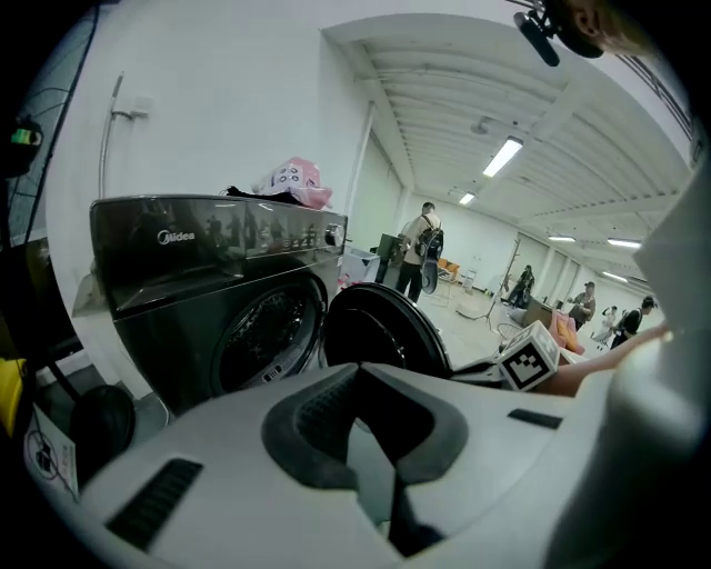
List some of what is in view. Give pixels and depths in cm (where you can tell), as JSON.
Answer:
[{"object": "door", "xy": [383, 335]}, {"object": "machine", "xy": [212, 290], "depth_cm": 20.3}]

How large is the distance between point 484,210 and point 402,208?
264.1 cm

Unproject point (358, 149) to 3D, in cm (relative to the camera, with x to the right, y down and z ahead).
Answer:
(2.8, -158.2, 167.5)

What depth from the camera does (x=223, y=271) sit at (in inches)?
8.37

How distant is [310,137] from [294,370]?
1.520 metres

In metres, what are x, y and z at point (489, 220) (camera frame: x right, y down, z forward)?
(4.075, -1.908, 4.150)

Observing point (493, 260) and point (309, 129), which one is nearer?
point (309, 129)

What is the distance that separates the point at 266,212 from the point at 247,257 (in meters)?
0.080

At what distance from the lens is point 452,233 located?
4682 millimetres

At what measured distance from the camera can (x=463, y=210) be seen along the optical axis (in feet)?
14.556

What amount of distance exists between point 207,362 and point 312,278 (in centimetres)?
31.1

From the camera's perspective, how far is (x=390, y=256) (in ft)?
9.282

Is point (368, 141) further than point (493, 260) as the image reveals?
No

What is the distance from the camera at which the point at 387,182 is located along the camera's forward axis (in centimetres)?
332.5

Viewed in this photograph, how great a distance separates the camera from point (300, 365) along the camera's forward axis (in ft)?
1.839

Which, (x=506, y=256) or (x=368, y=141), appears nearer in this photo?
(x=368, y=141)

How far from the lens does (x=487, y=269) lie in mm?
4345

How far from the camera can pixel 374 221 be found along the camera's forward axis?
3.419 m
